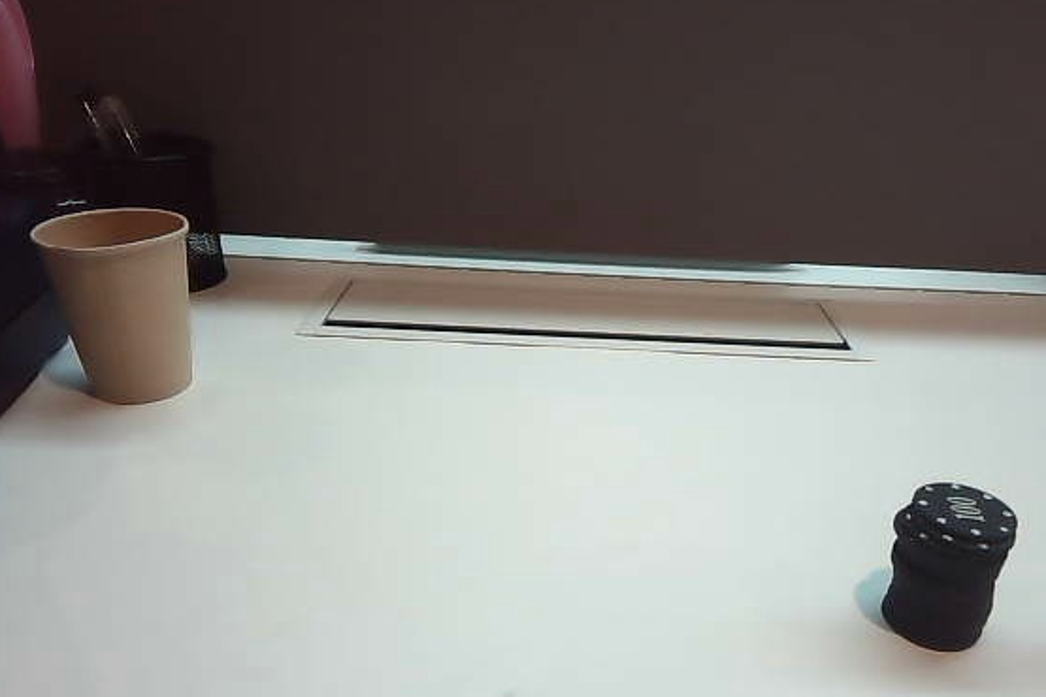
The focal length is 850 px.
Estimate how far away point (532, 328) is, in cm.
60.1
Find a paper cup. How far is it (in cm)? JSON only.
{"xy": [115, 260], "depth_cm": 42.3}
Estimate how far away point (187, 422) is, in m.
0.452
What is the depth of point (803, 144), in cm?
65.0
